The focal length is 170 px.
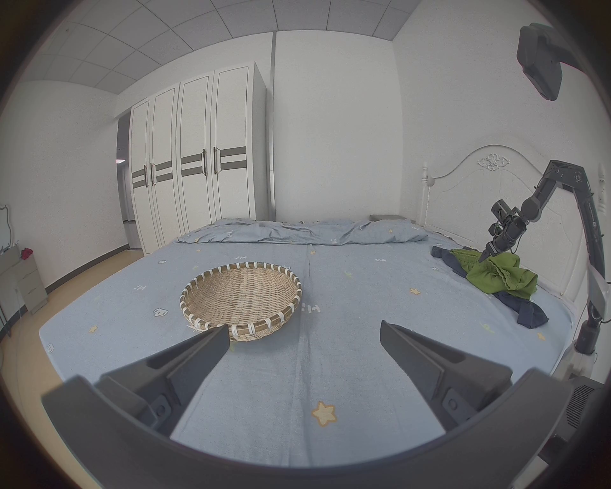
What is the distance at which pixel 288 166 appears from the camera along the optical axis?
1.750 m

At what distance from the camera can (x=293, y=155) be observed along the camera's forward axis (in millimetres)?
1709

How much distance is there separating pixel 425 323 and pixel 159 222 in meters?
2.198

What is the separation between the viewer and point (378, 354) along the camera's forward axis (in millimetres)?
265

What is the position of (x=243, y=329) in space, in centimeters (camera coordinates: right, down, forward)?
(-9.8, 13.4, 23.6)

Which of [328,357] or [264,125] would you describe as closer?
[328,357]

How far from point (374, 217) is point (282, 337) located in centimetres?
169.4

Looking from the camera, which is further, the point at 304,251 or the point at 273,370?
the point at 304,251

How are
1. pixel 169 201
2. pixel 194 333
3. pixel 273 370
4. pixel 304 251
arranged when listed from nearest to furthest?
pixel 273 370 → pixel 194 333 → pixel 304 251 → pixel 169 201

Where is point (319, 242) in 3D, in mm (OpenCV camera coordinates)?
(74, -14, 880)

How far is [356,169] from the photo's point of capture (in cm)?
174.8

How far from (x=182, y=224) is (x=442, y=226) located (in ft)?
7.712

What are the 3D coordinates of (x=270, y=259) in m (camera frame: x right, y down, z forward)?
(-0.149, 0.062, 0.692)

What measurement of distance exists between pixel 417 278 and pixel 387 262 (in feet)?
0.499

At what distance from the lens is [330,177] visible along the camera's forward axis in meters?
1.784

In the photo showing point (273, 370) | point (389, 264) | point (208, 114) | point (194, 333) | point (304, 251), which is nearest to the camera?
point (273, 370)

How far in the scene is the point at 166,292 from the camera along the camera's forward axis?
1.419 feet

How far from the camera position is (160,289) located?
43.9 centimetres

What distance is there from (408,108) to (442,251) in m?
1.748

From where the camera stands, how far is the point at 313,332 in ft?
1.071

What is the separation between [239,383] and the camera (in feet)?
0.682

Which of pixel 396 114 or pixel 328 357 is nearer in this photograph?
pixel 328 357

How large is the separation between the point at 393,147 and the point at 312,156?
984 millimetres
